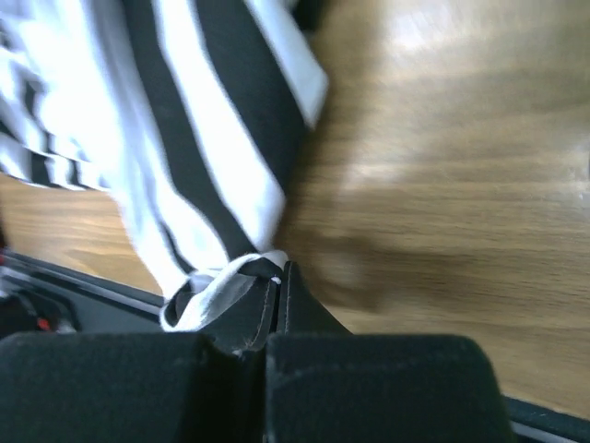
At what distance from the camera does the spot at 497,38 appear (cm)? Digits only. 10.4
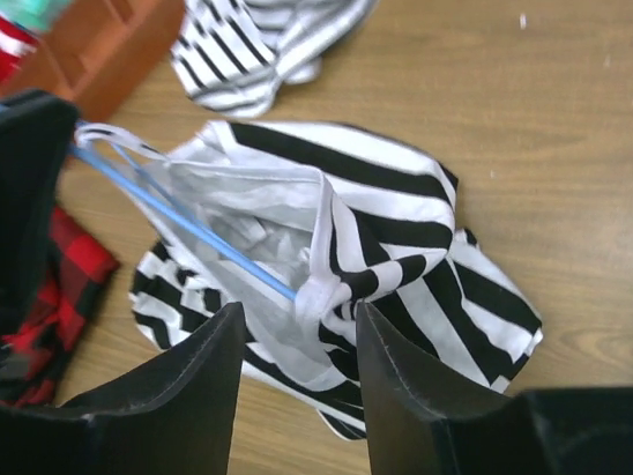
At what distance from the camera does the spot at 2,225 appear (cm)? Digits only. 15.7
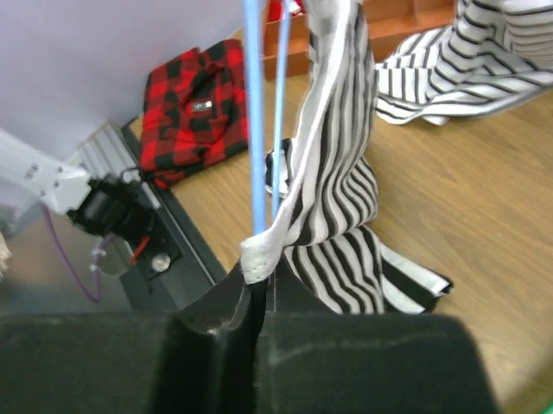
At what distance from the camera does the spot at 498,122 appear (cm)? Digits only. 45.1
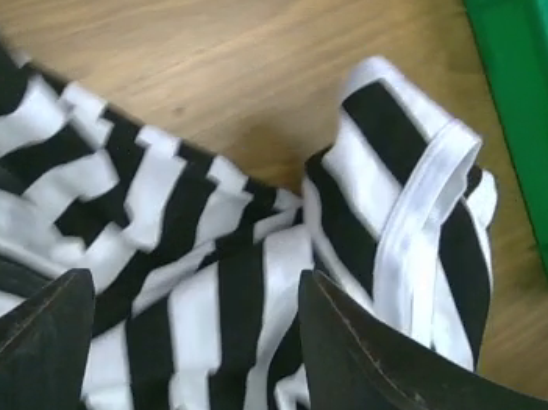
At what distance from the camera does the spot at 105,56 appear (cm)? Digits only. 27.8
